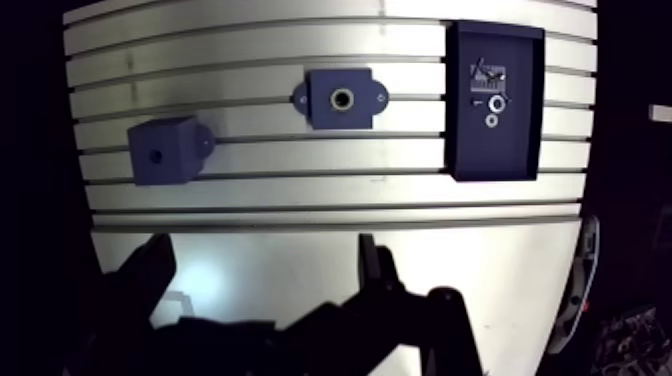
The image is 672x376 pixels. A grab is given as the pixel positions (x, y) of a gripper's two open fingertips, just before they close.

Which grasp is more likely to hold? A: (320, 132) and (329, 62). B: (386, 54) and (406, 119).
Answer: A

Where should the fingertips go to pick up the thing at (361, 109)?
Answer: [[350, 62], [351, 132]]

